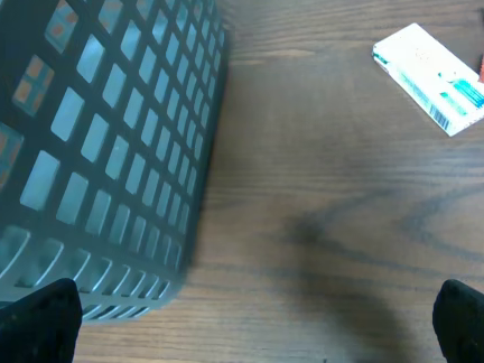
Operator: The grey basket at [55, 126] is on the left or the right of the end effector?
Robot: left
Operator: Give me the range from the camera to the grey basket. In cm, please. Digits only.
Robot: 16.8
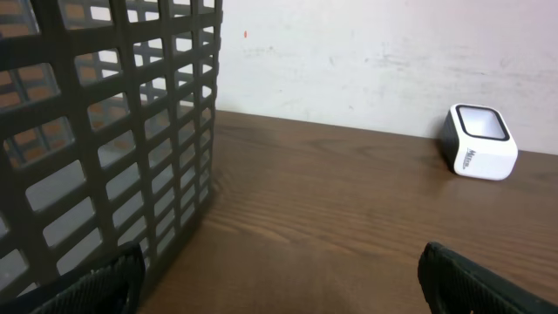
Operator: The grey basket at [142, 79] is on the left or the right of the end effector?
Robot: left
Operator: Give me the range from the camera to the grey basket. In cm, please. Digits only.
Robot: 15.8
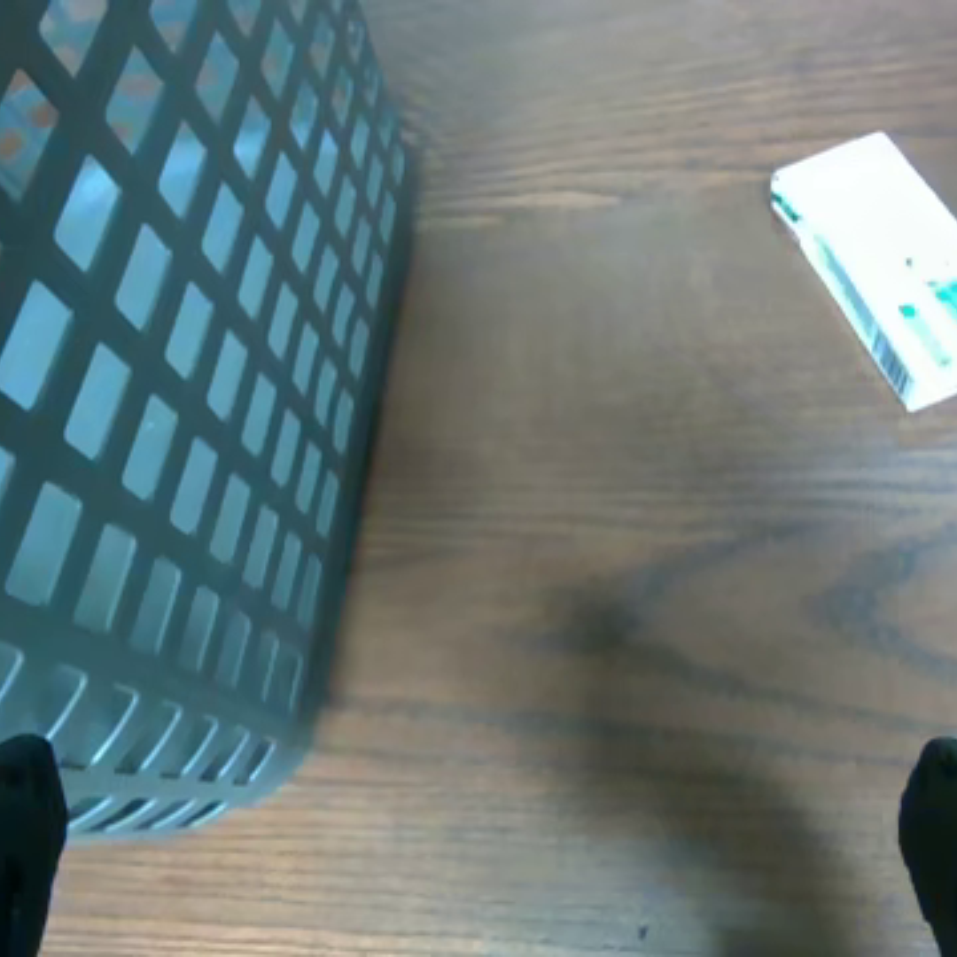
Operator: The grey basket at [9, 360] is on the left or the right of the end effector?
Robot: left
Operator: Give me the range from the camera to the grey basket. In cm, please. Digits only.
Robot: 16.7
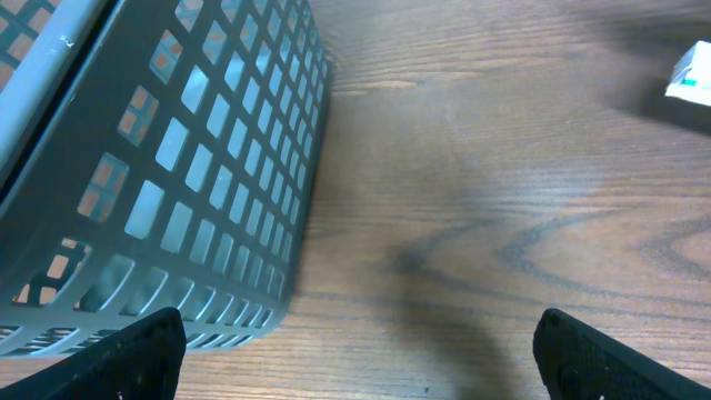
Operator: The grey basket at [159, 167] is on the left or the right of the end effector?
Robot: left
Operator: Give me the range from the camera to the grey basket. In cm, please. Digits only.
Robot: 16.5
